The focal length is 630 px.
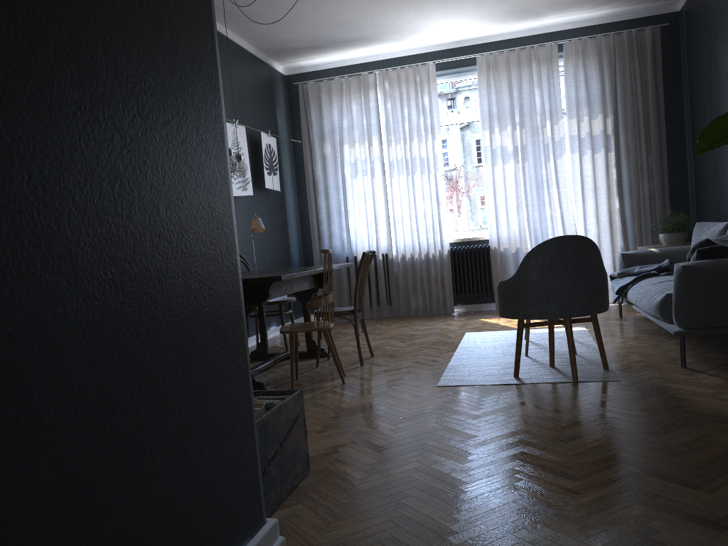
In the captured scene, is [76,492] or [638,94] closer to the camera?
[76,492]

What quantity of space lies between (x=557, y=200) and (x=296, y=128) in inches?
123

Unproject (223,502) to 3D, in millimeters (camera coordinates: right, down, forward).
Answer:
(-355, 557, 1596)

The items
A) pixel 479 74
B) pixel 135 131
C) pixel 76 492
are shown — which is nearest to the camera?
pixel 76 492

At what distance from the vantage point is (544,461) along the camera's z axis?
91.4 inches

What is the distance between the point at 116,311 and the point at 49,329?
0.18m

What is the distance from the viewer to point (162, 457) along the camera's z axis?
135 centimetres

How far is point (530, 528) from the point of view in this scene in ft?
5.94

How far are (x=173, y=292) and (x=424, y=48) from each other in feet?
20.7

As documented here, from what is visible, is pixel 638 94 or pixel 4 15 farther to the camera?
pixel 638 94

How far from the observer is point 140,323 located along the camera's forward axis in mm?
1309

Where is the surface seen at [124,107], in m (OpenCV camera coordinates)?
(-0.50, -0.36, 1.31)

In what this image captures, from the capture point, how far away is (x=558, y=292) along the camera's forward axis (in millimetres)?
3448

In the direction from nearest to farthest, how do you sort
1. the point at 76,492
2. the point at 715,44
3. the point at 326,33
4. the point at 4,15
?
the point at 4,15 → the point at 76,492 → the point at 715,44 → the point at 326,33

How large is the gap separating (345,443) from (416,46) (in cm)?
544

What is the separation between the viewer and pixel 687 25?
6171 mm

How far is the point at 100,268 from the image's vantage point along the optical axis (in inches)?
47.2

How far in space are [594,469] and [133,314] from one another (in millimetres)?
1679

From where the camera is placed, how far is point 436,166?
6934mm

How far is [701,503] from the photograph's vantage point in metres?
1.87

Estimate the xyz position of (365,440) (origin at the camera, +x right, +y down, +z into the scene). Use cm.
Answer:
(0, 69, 277)

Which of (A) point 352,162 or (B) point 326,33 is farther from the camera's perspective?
(A) point 352,162

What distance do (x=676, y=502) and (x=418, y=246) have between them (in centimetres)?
532
